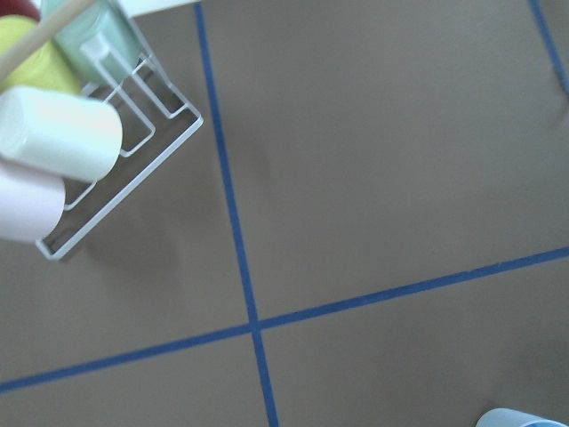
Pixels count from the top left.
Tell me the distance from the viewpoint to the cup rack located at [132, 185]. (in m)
about 0.453 meters
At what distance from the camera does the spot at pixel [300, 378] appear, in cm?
about 41.6 centimeters
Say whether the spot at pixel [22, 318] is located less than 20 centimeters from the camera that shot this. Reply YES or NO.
NO
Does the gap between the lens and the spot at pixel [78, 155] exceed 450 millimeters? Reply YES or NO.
NO
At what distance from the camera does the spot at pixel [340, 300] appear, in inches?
about 16.8 inches
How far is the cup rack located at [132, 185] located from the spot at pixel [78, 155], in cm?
about 16.3 centimeters
